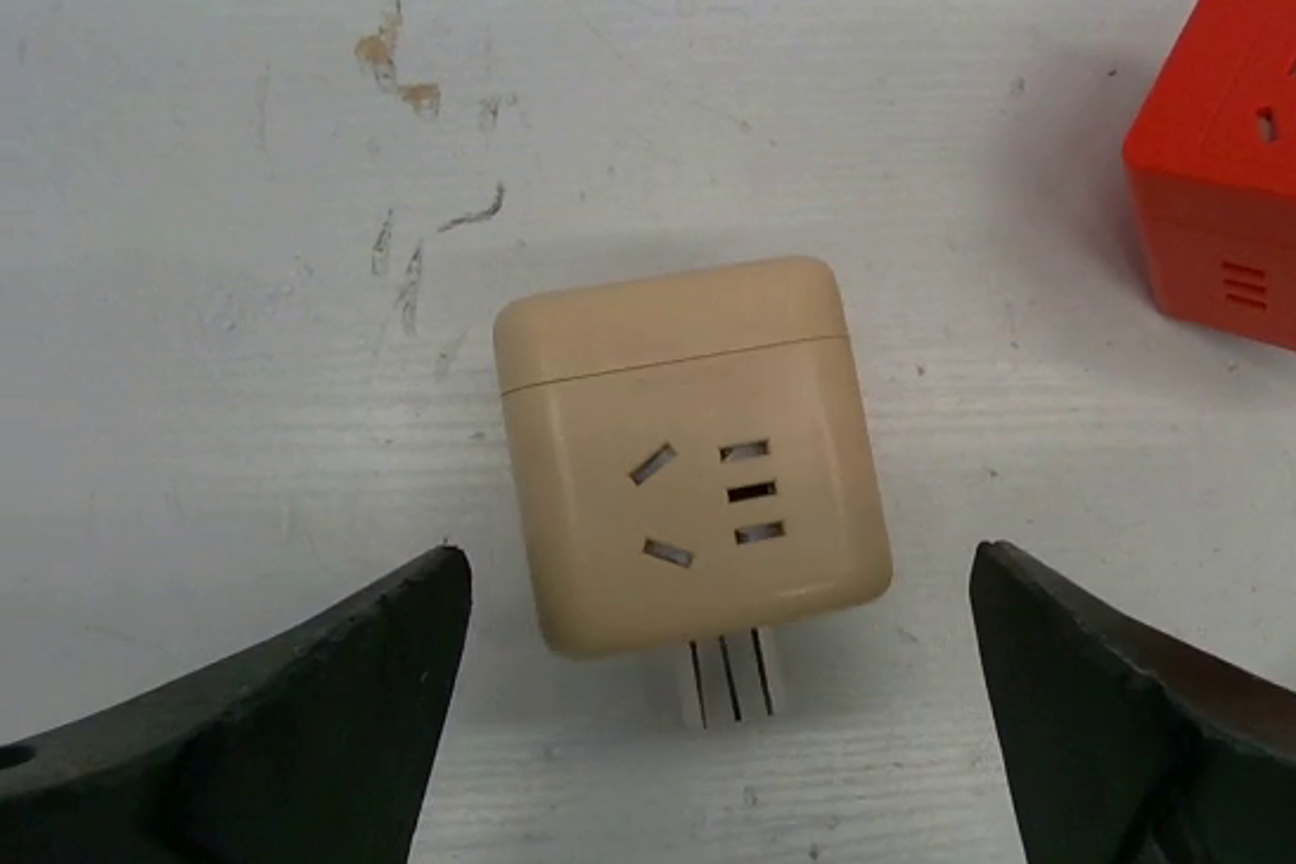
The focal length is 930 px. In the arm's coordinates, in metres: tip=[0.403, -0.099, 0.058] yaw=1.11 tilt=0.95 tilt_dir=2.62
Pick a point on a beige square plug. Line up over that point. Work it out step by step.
Beige square plug: pixel (697, 486)
Spot straight below the gripper: (722, 557)
Error right in the picture ≈ -0.004 m
Error up in the picture ≈ 0.011 m
Picture right, in the arm's axes = (cos(yaw), sin(yaw)) = (cos(1.11), sin(1.11)) = (0.445, 0.896)
Picture up, in the arm's axes = (-sin(yaw), cos(yaw)) = (-0.896, 0.445)
Move = error right × picture right + error up × picture up = -0.004 × (0.445, 0.896) + 0.011 × (-0.896, 0.445) = (-0.012, 0.001) m
Target = tip + move = (0.403, -0.099) + (-0.012, 0.001) = (0.391, -0.098) m
Length of the move = √((-0.012)² + 0.001²) = 0.012 m
Lined up before the move (within 0.02 m)? 0.012 < 0.02, so yes
